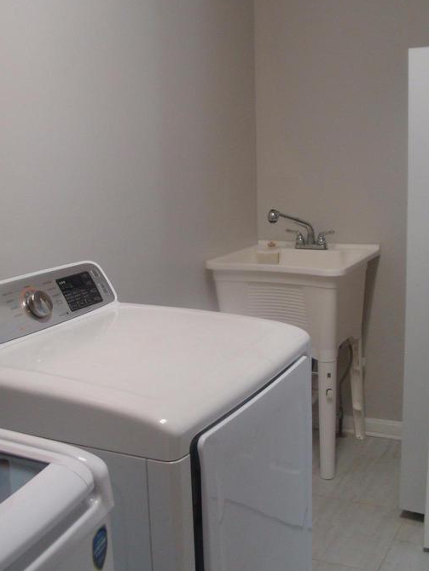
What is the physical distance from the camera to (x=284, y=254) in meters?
3.21

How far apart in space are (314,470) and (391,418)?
0.54 m

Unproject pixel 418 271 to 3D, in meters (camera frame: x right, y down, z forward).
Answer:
(0.70, -0.05, 2.42)

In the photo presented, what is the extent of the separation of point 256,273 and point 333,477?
904mm

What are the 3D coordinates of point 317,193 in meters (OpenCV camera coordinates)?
(0.48, -0.43, 3.28)

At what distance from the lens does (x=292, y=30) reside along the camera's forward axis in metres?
3.20

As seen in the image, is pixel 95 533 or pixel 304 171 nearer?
pixel 95 533

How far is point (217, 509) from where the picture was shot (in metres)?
1.20

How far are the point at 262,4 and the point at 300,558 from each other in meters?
2.53

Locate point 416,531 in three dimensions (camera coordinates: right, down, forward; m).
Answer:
(0.72, 0.88, 2.49)

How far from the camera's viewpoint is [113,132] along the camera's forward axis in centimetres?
223

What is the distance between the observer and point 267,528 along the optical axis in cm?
140

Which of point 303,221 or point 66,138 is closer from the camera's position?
point 66,138

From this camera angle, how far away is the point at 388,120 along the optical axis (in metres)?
3.10

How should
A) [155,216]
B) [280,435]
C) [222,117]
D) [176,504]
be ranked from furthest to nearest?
[222,117], [155,216], [280,435], [176,504]

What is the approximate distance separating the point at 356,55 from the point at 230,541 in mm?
2444

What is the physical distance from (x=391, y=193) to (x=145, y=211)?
125cm

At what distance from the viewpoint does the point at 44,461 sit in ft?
3.10

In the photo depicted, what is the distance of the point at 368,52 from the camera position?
10.1ft

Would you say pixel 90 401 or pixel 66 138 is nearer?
pixel 90 401

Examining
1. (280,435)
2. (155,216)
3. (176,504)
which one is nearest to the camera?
(176,504)

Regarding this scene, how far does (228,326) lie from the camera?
1616 mm

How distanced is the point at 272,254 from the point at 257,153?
568 millimetres
